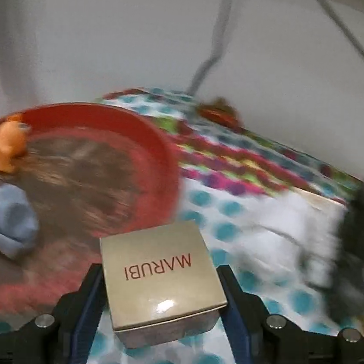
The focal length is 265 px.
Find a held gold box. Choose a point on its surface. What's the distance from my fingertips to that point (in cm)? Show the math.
Where the fingertips would meet: at (161, 271), depth ≈ 12.9 cm
Held gold box: at (160, 280), depth ≈ 9.8 cm
Ahead = object depth - fingertip depth = 9.8 - 12.9 = -3.1 cm
Right of the fingertips ≈ -0.1 cm
Down from the fingertips ≈ -0.5 cm
Distance = √(ahead² + right² + down²) = √((-3.1)² + (-0.1)² + (-0.5)²) = 3.1 cm
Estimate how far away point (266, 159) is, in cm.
34.3
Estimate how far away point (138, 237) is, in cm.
11.2
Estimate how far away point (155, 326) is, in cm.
9.0
